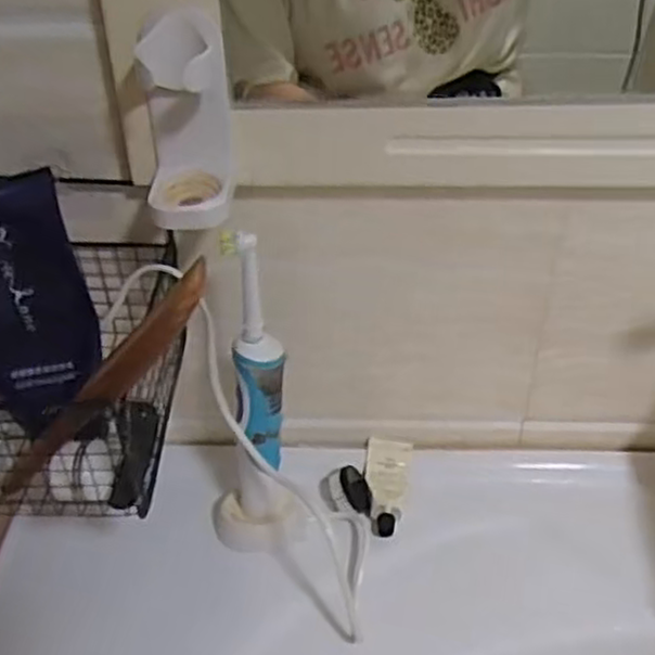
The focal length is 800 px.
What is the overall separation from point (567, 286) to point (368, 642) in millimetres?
263

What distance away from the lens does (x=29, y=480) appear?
448 mm

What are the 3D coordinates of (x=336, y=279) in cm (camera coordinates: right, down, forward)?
(0.6, -3.3, 54.5)

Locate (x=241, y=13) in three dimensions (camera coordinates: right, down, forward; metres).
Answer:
(-0.099, -0.359, 0.907)

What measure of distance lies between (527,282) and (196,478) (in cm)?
27.8

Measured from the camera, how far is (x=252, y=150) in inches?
18.00

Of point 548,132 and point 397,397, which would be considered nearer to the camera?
point 548,132

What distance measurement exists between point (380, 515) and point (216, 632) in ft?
0.447

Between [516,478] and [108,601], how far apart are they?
0.301 metres

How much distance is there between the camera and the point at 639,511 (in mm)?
593

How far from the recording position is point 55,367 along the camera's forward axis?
1.481 ft

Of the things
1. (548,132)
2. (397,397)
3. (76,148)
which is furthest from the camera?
(397,397)

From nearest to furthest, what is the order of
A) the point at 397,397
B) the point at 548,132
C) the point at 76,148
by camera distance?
1. the point at 548,132
2. the point at 76,148
3. the point at 397,397

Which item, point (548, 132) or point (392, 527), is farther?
point (392, 527)

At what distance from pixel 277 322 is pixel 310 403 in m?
0.082

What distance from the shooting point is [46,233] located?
40.7cm

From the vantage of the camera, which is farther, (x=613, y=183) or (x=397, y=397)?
(x=397, y=397)

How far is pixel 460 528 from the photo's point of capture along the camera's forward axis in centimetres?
57.6

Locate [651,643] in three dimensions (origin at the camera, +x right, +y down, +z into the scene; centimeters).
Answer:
(21.9, 21.3, 55.4)

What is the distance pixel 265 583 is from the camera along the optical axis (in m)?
0.545

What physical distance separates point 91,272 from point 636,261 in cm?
35.0

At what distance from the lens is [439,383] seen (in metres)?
0.600

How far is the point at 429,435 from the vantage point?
0.619 metres
